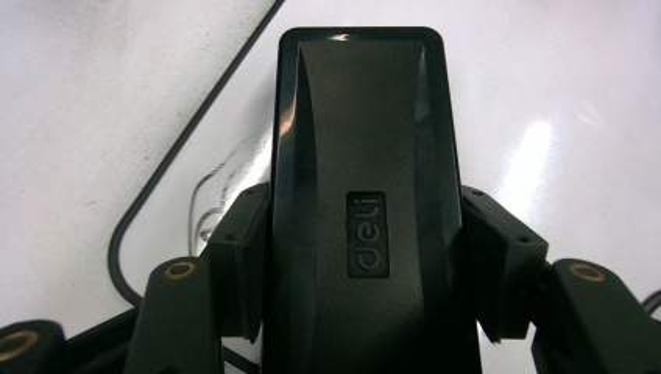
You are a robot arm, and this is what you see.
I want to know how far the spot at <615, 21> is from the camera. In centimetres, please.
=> 13.7 cm.
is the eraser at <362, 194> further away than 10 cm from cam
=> No.
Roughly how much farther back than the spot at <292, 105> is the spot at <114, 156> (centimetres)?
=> 3.7 cm.
